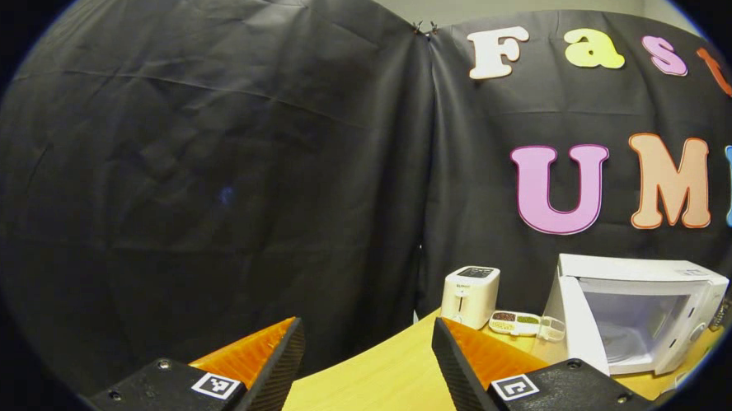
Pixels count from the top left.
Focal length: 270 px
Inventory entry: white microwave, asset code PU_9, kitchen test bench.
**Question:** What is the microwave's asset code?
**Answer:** The microwave's asset code is PU_9.

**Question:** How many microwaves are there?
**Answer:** There is one microwave.

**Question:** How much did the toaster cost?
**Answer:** I can't tell the toaster's price from the photo.

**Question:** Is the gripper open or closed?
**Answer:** The gripper is open.

**Question:** Check: the small divided tray seen at x=525, y=324 nearer than 10 inches to camera?
**Answer:** No.

